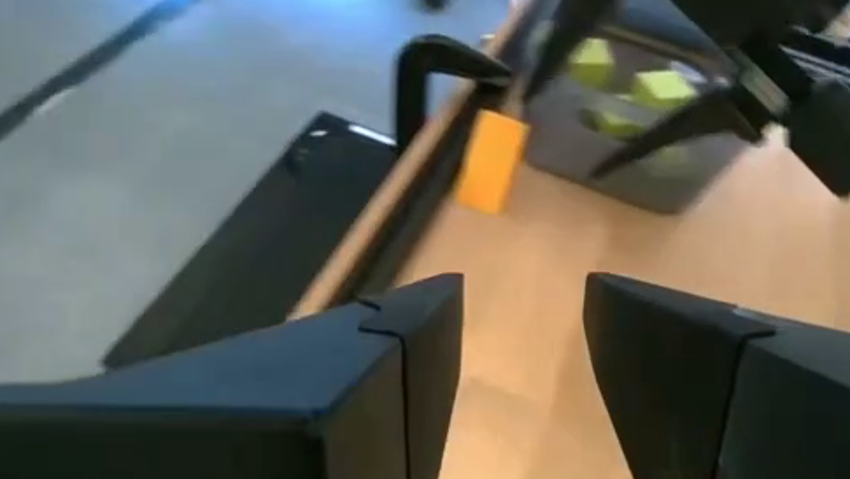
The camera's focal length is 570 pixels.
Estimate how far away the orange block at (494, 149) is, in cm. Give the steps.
Real size ≈ 5.9 cm
Endpoints: (478, 207), (504, 117)
Size in pixels = √((504 - 478)² + (207 - 117)²) = 94 px
Distance = focal length × real size / size in pixels = 570 × 5.9 / 94 = 35.8 cm
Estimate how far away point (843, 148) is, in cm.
21.0
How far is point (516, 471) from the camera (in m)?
0.262
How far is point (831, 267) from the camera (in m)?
0.364
